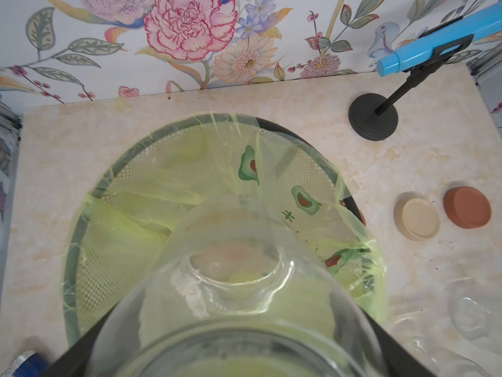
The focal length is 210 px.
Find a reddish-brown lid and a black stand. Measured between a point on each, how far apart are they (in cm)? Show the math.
Reddish-brown lid: at (467, 206), depth ~ 43.8 cm
Black stand: at (373, 113), depth ~ 48.5 cm
Difference in the image plane ~ 25.7 cm
Depth difference = 48.5 - 43.8 = 4.7 cm
Straight-line distance = sqrt(difference in the image plane**2 + depth difference**2) = sqrt(25.7**2 + 4.7**2) = 26.1 cm
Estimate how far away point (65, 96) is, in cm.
45.9
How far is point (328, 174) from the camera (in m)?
0.17
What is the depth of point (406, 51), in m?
0.31
